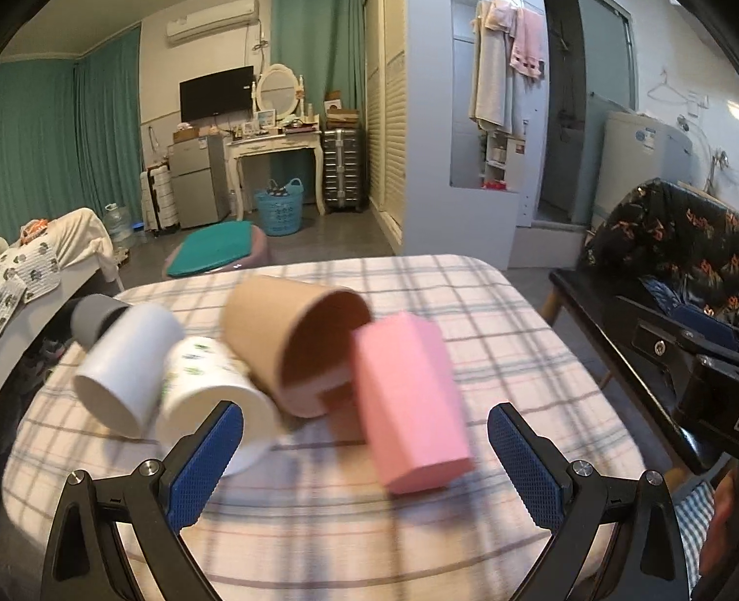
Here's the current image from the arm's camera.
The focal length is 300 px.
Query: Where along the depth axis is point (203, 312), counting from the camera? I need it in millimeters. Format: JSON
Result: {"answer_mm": 307}
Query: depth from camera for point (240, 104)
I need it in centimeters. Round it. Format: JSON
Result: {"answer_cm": 208}
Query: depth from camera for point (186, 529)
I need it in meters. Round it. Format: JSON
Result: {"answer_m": 0.11}
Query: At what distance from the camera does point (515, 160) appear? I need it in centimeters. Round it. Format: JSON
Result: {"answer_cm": 123}
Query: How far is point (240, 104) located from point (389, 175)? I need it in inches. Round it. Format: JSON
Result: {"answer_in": 65}
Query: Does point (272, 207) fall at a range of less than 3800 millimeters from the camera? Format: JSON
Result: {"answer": true}
